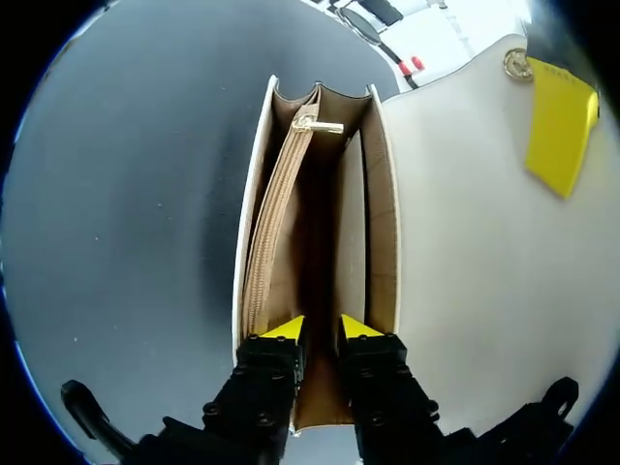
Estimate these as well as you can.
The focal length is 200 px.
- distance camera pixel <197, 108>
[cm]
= 13.9
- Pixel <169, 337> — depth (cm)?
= 12.7
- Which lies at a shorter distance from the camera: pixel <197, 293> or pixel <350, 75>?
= pixel <197, 293>
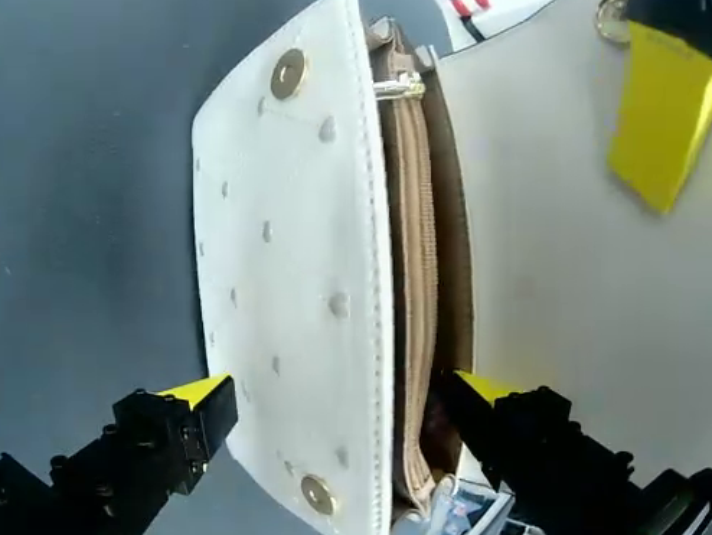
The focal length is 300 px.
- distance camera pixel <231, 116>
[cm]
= 12.2
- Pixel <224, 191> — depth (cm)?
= 12.8
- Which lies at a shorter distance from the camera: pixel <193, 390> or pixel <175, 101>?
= pixel <193, 390>
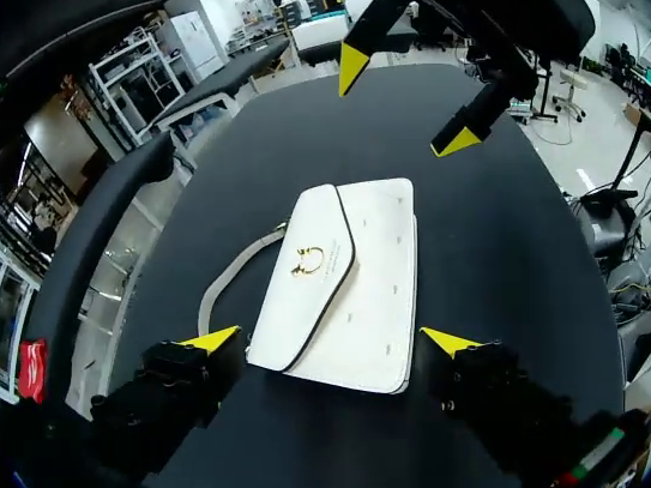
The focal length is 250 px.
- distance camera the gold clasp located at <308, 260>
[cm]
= 22.5
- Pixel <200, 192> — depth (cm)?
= 47.1
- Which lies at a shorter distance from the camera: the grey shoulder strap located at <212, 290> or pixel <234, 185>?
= grey shoulder strap located at <212, 290>
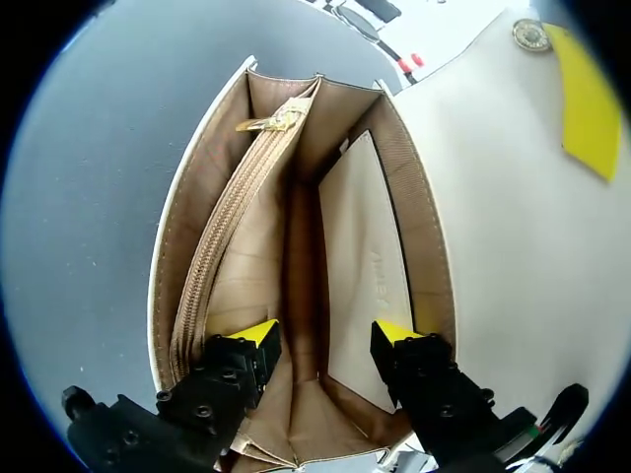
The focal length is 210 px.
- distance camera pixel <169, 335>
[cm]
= 5.2
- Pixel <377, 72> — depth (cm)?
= 33.2
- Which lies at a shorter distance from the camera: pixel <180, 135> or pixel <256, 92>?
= pixel <256, 92>
